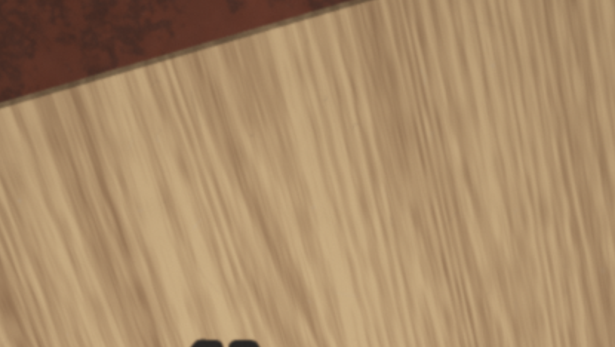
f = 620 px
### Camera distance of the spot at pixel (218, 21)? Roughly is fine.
1004 mm

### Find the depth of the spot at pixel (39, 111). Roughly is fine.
214 mm

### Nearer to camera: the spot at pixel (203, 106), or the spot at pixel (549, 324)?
The spot at pixel (203, 106)

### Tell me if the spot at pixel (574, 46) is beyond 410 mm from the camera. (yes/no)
No

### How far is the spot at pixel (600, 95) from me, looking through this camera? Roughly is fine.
235 mm

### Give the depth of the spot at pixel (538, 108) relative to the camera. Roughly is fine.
233 mm

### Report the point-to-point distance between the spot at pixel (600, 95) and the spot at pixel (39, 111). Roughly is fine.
202 mm

